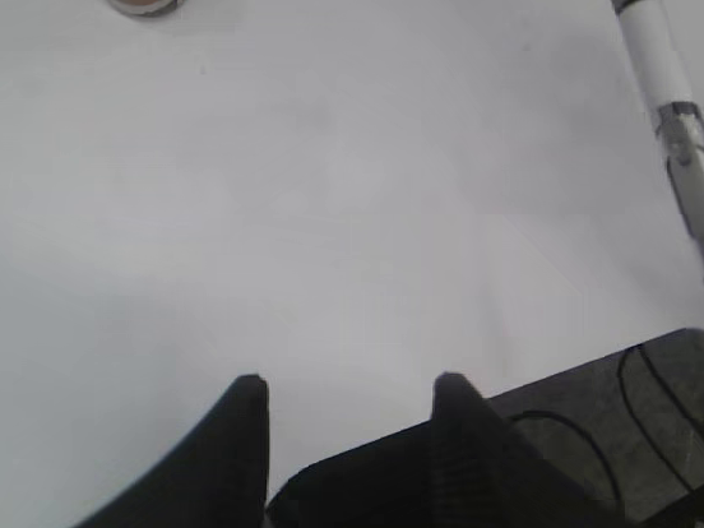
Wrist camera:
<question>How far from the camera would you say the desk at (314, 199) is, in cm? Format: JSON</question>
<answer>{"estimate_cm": 40.6}</answer>
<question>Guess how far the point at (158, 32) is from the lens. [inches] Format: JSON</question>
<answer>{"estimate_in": 14.9}</answer>
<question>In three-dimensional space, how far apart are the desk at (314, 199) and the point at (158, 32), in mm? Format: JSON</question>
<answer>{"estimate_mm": 138}</answer>
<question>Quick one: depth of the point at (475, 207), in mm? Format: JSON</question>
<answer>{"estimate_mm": 439}</answer>
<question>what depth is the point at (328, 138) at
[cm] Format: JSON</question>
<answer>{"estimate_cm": 40.9}</answer>
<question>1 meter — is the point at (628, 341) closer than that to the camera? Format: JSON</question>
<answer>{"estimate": true}</answer>
